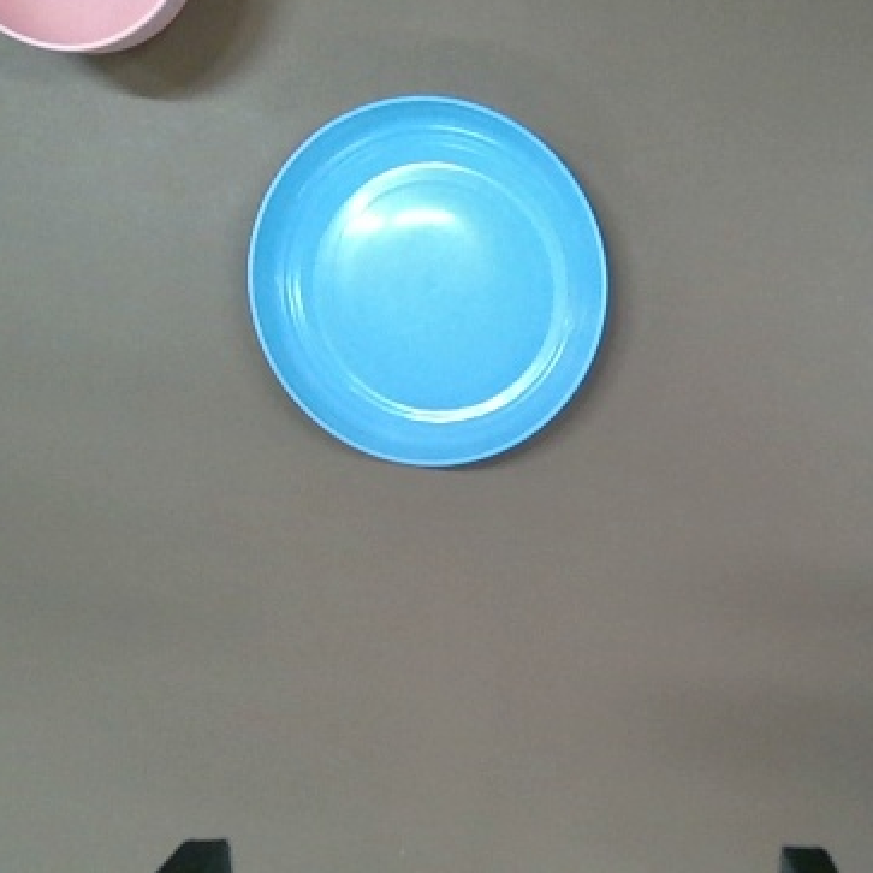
to point at the sky blue plate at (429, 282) how must the gripper move in left right and up down 7.0 cm left / 15.8 cm up.
how much further forward from the fingertips to the sky blue plate 39.1 cm.
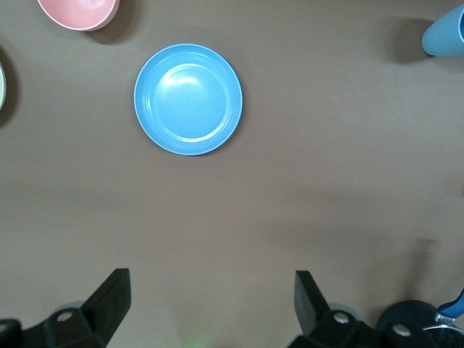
to point at the blue plate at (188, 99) how must the gripper move in left right and up down 7.1 cm left / 15.9 cm up.
how much further forward from the fingertips to the blue plate 39.0 cm.
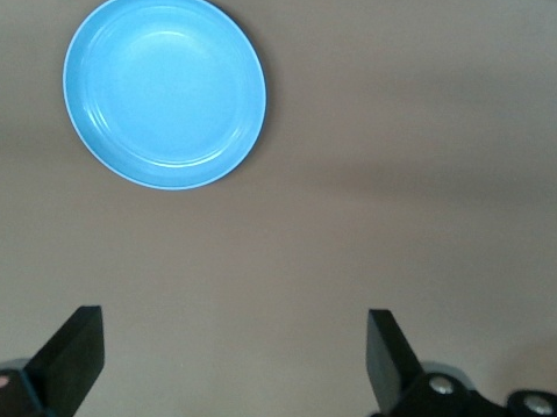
to point at the blue plate at (165, 88) how must the gripper move in left right and up down 9.1 cm left / 9.4 cm up.
how much further forward from the fingertips to the blue plate at (165, 88) 30.5 cm.
